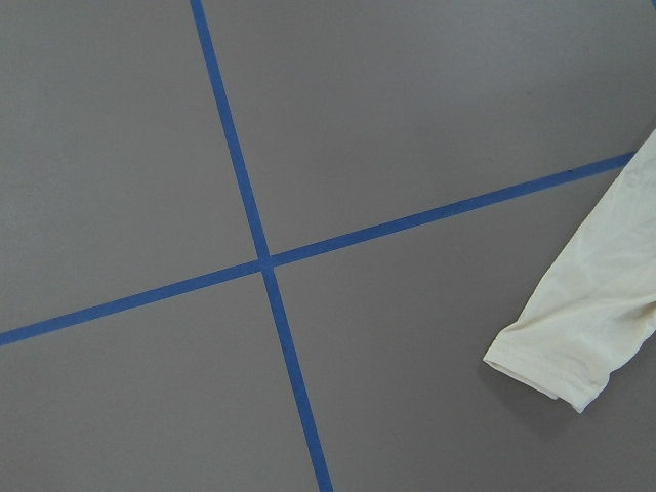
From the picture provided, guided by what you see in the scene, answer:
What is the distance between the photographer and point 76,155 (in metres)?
0.408

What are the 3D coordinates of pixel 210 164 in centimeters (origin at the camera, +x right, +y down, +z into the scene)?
(-10.0, -7.2, 40.5)

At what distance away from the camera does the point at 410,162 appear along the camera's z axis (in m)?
0.403

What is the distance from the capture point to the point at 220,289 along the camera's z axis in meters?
0.385

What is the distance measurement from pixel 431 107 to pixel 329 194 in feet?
0.384

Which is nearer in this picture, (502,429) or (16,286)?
(502,429)

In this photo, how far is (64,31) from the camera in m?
0.430

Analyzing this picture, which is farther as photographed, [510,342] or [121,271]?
[121,271]

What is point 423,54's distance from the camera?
0.421 metres

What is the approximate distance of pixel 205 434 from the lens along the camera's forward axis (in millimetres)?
365

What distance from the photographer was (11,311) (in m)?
0.385

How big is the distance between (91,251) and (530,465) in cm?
38.4

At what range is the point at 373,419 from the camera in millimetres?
365

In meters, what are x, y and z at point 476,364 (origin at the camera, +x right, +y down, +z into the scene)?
(0.115, 0.090, 0.372)

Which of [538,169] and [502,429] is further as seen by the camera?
[538,169]

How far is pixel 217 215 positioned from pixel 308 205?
2.97 inches

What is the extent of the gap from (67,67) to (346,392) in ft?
1.222

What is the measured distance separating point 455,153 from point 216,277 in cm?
22.4

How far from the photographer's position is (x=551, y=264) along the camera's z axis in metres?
0.385

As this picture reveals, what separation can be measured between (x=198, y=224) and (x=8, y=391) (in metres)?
0.196

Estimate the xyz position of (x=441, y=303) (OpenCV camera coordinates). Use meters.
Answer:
(0.090, 0.044, 0.381)
